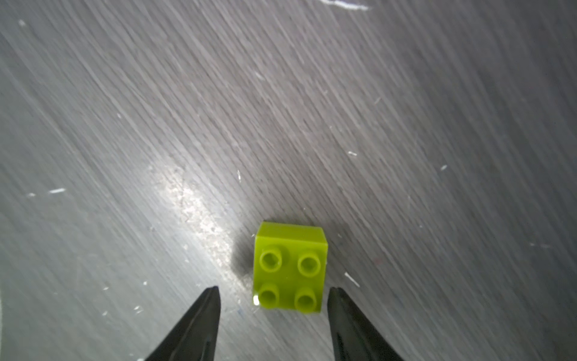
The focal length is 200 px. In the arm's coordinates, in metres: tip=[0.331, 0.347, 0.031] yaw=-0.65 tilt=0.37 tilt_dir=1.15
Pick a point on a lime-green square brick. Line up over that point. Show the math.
Lime-green square brick: at (291, 248)
Where the gripper would land: (279, 297)
Error right in the picture ≈ 0.005 m
Error up in the picture ≈ 0.024 m
Picture right, in the arm's axes = (cos(yaw), sin(yaw)) = (cos(-0.65), sin(-0.65)) = (0.796, -0.605)
Picture up, in the arm's axes = (-sin(yaw), cos(yaw)) = (0.605, 0.796)
Move = error right × picture right + error up × picture up = 0.005 × (0.796, -0.605) + 0.024 × (0.605, 0.796) = (0.018, 0.016) m
New position = tip + move = (0.331, 0.347) + (0.018, 0.016) = (0.349, 0.363) m
Distance to move = √(0.018² + 0.016²) = 0.024 m
Lined up before the move (within 0.02 m)? 0.024 ≥ 0.02, so no
